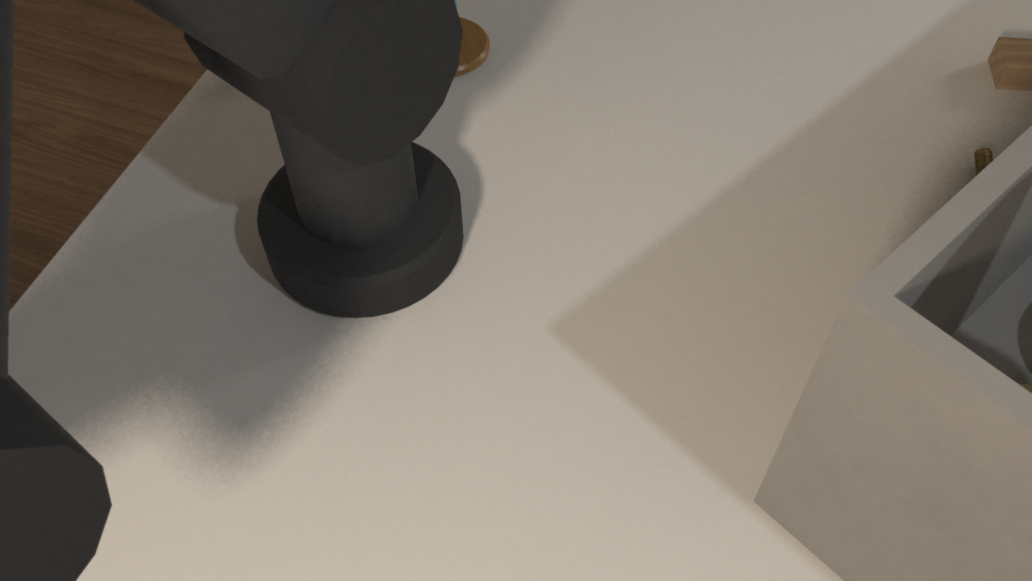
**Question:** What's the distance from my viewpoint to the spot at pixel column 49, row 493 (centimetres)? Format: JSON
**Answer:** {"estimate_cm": 26.4}

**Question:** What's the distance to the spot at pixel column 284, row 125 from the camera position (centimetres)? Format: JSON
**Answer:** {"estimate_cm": 46.1}

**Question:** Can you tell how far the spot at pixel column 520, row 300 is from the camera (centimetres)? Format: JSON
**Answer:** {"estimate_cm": 54.6}

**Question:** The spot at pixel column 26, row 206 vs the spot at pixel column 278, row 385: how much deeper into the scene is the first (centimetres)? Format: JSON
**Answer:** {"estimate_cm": 97.1}

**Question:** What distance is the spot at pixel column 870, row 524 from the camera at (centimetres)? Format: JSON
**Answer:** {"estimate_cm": 40.8}

